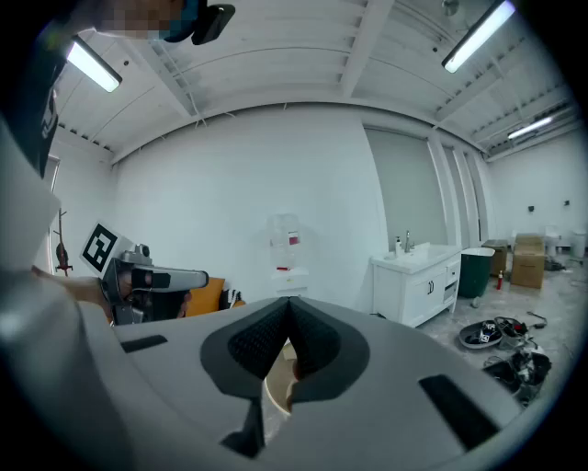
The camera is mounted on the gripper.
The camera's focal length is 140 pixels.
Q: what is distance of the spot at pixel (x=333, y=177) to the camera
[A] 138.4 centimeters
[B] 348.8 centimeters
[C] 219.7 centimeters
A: [A] 138.4 centimeters
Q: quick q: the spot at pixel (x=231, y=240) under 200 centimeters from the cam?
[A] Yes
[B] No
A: [A] Yes
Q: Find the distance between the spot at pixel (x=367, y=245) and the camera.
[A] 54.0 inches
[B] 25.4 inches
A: [A] 54.0 inches
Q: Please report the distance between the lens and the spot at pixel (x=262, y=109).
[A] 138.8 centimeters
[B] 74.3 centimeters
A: [A] 138.8 centimeters
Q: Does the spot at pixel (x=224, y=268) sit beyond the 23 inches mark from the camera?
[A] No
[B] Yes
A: [B] Yes
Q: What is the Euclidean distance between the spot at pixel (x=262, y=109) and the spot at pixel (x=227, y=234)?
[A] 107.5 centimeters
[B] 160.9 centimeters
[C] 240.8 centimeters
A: [B] 160.9 centimeters
